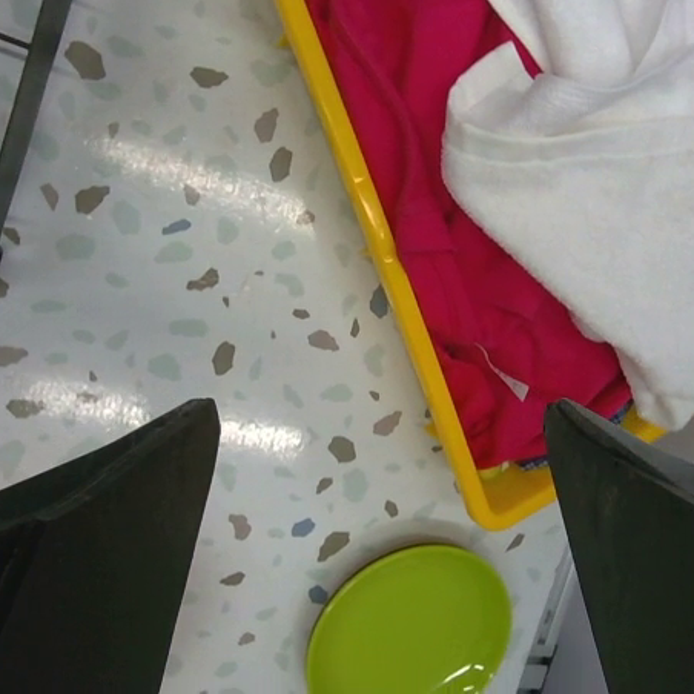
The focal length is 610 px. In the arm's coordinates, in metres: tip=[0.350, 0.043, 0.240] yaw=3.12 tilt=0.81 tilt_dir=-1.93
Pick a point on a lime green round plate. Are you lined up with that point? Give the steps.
Lime green round plate: at (418, 624)
Going straight down, the gripper lands at: (253, 320)
Gap right in the picture ~ 0.109 m
Gap up in the picture ~ -0.218 m
Picture right, in the arm's axes = (cos(yaw), sin(yaw)) = (cos(3.12), sin(3.12)) = (-1.000, 0.022)
Picture up, in the arm's axes = (-sin(yaw), cos(yaw)) = (-0.022, -1.000)
Move = gap right * picture right + gap up * picture up = 0.109 * (-1.000, 0.022) + (-0.218) * (-0.022, -1.000) = (-0.104, 0.220) m
Target = tip + move = (0.350, 0.043) + (-0.104, 0.220) = (0.246, 0.263) m
Length of the move = sqrt((-0.104)**2 + 0.220**2) = 0.243 m
Lined up (within 0.02 m)? 0.243 >= 0.02, so no
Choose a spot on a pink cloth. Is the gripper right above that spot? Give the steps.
Pink cloth: at (404, 25)
Going straight down, the gripper lands at: (253, 320)
Gap right in the picture ~ 0.069 m
Gap up in the picture ~ 0.154 m
Picture right, in the arm's axes = (cos(yaw), sin(yaw)) = (cos(3.12), sin(3.12)) = (-1.000, 0.022)
Picture up, in the arm's axes = (-sin(yaw), cos(yaw)) = (-0.022, -1.000)
Move = gap right * picture right + gap up * picture up = 0.069 * (-1.000, 0.022) + 0.154 * (-0.022, -1.000) = (-0.072, -0.152) m
Target = tip + move = (0.350, 0.043) + (-0.072, -0.152) = (0.278, -0.109) m
Length of the move = sqrt((-0.072)**2 + (-0.152)**2) = 0.168 m
Lined up (within 0.02 m)? 0.168 >= 0.02, so no
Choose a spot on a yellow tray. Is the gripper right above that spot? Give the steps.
Yellow tray: at (502, 498)
Going straight down, the gripper lands at: (253, 320)
Gap right in the picture ~ 0.147 m
Gap up in the picture ~ -0.114 m
Picture right, in the arm's axes = (cos(yaw), sin(yaw)) = (cos(3.12), sin(3.12)) = (-1.000, 0.022)
Picture up, in the arm's axes = (-sin(yaw), cos(yaw)) = (-0.022, -1.000)
Move = gap right * picture right + gap up * picture up = 0.147 * (-1.000, 0.022) + (-0.114) * (-0.022, -1.000) = (-0.144, 0.117) m
Target = tip + move = (0.350, 0.043) + (-0.144, 0.117) = (0.206, 0.160) m
Length of the move = sqrt((-0.144)**2 + 0.117**2) = 0.186 m
Lined up (within 0.02 m)? 0.186 >= 0.02, so no
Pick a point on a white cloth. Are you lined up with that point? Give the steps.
White cloth: at (602, 168)
Going straight down, the gripper lands at: (253, 320)
Gap right in the picture ~ 0.161 m
Gap up in the picture ~ 0.083 m
Picture right, in the arm's axes = (cos(yaw), sin(yaw)) = (cos(3.12), sin(3.12)) = (-1.000, 0.022)
Picture up, in the arm's axes = (-sin(yaw), cos(yaw)) = (-0.022, -1.000)
Move = gap right * picture right + gap up * picture up = 0.161 * (-1.000, 0.022) + 0.083 * (-0.022, -1.000) = (-0.163, -0.079) m
Target = tip + move = (0.350, 0.043) + (-0.163, -0.079) = (0.187, -0.036) m
Length of the move = sqrt((-0.163)**2 + (-0.079)**2) = 0.181 m
Lined up (within 0.02 m)? 0.181 >= 0.02, so no
